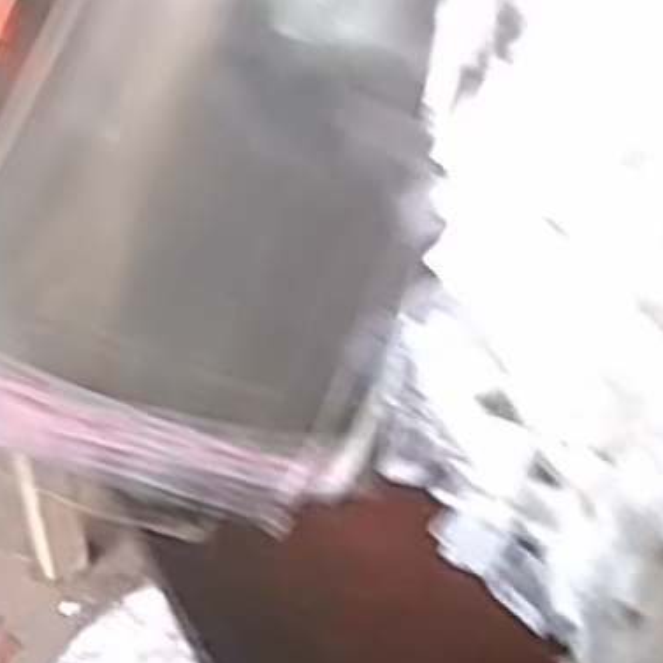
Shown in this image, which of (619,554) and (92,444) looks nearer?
(619,554)

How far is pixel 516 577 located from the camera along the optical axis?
476 mm

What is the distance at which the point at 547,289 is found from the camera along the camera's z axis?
51.4cm

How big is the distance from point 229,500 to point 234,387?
0.05 m

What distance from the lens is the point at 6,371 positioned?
0.50 meters

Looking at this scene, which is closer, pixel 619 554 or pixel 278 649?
pixel 619 554

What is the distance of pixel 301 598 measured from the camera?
0.51 meters

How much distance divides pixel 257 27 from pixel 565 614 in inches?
11.99

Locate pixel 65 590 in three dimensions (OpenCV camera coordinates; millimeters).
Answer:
(-251, 244, 1195)

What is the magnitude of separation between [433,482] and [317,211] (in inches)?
5.43

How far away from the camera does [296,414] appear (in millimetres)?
505

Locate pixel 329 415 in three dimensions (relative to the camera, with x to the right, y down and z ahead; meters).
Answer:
(-0.001, 0.033, 0.502)

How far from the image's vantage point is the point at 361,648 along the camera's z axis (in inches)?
19.24

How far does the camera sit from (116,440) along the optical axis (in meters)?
0.50

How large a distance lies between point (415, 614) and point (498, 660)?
36 millimetres

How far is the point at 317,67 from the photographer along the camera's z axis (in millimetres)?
597

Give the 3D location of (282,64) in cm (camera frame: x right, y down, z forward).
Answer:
(-2.3, -12.0, 59.8)

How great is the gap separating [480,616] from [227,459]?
0.11 metres

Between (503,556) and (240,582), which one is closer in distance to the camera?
(503,556)

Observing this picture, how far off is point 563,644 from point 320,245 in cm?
19.8

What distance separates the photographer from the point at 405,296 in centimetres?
52.8
